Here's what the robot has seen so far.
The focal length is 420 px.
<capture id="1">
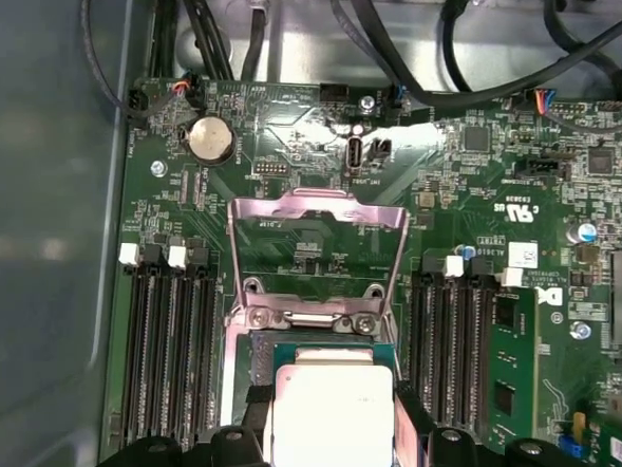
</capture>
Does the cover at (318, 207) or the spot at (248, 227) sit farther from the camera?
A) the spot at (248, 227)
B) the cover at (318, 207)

A) the spot at (248, 227)

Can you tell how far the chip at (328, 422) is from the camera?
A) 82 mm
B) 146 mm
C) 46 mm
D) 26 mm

B) 146 mm

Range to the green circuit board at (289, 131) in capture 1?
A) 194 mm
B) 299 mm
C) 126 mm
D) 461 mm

A) 194 mm

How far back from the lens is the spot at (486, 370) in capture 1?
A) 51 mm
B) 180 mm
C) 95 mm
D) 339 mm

B) 180 mm

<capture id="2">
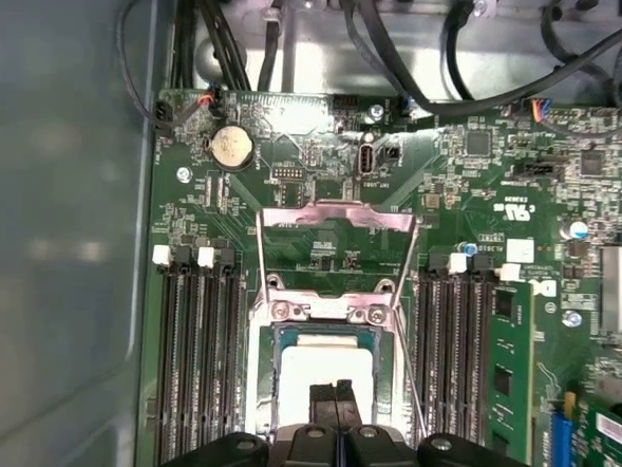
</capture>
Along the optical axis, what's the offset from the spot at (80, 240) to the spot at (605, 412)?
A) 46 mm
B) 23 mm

B) 23 mm

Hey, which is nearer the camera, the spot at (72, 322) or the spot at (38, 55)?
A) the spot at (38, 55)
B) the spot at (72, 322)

A) the spot at (38, 55)

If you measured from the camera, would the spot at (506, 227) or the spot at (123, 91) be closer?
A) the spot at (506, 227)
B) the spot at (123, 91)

B) the spot at (123, 91)

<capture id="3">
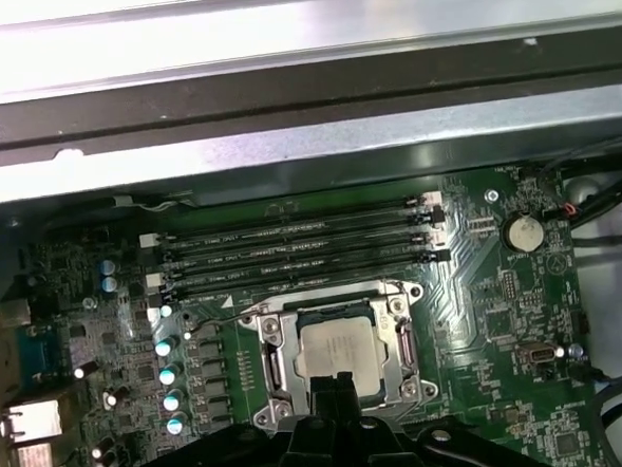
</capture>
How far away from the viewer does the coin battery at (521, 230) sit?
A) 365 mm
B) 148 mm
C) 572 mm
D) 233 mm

D) 233 mm

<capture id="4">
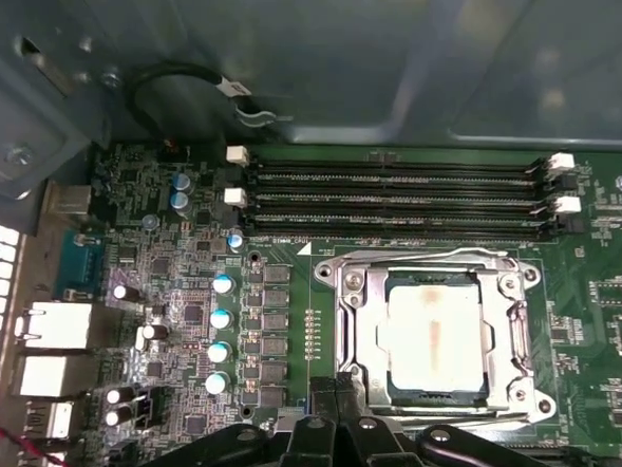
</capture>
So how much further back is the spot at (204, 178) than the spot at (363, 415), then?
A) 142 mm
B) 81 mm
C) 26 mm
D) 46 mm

B) 81 mm

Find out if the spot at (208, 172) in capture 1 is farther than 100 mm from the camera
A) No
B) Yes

B) Yes

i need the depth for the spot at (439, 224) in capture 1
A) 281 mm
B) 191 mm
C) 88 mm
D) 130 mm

B) 191 mm

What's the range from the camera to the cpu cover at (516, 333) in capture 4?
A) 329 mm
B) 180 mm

B) 180 mm

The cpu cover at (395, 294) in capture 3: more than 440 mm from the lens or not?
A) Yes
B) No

B) No

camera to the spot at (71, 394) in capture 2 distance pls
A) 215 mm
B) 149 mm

B) 149 mm

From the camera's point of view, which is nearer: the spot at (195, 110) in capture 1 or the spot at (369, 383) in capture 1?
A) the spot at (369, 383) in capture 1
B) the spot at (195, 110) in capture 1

A) the spot at (369, 383) in capture 1

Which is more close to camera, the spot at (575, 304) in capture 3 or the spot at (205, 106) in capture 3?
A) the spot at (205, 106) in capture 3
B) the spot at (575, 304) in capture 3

A) the spot at (205, 106) in capture 3

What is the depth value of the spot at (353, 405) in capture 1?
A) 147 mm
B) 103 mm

A) 147 mm

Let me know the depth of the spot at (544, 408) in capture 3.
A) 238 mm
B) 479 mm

A) 238 mm

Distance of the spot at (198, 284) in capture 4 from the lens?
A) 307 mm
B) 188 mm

B) 188 mm

